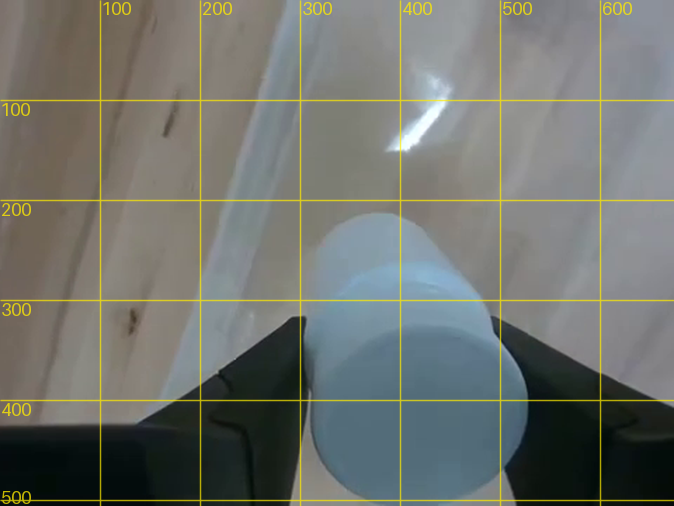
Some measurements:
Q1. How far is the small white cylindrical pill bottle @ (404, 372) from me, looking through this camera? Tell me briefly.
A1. I'd estimate 0.072 m.

